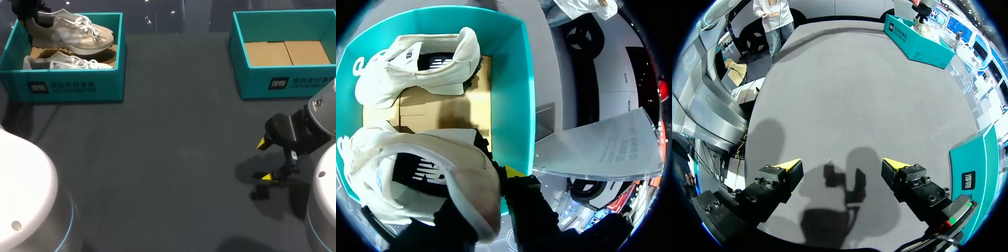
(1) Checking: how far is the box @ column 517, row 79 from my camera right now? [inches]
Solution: 5.7 in.
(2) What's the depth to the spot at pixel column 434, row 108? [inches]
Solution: Somewhere near 7.8 in.
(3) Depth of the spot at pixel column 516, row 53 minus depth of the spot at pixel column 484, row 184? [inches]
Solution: Approximately 2.9 in.
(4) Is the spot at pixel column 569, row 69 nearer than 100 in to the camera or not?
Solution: yes
